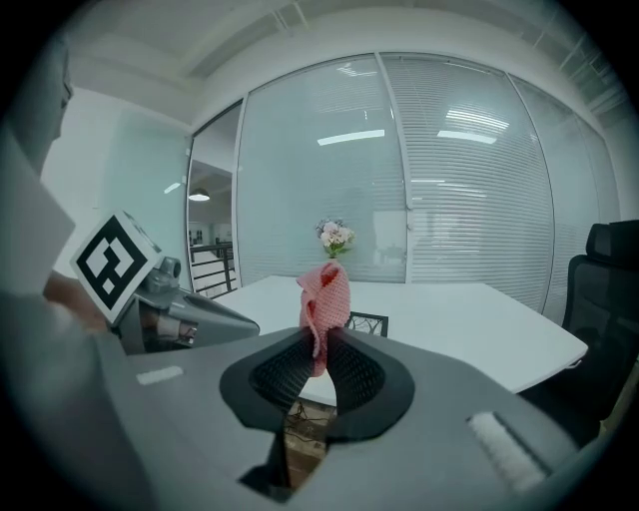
[request] distance from camera to point x=326, y=131?
A. 28.2 inches
B. 54.7 inches
[reply] A
[request] distance from camera to point x=457, y=199?
A. 21.3 inches
B. 35.0 inches
C. 57.5 inches
D. 94.4 inches
[reply] A
[request] how much behind point x=331, y=389 is point x=393, y=335
A. 4.7 inches
B. 2.5 inches
C. 1.3 inches
D. 0.7 inches
[reply] A
[request] is point x=397, y=180 further away than 40 inches from cam
A. Yes
B. No
[reply] B
[request] camera to point x=235, y=239 distance pls
A. 40.0 inches
B. 25.9 inches
C. 61.8 inches
[reply] A
[request] Tell me if point x=314, y=259 is nearer to the camera than 70 inches.
A. No
B. Yes
[reply] B
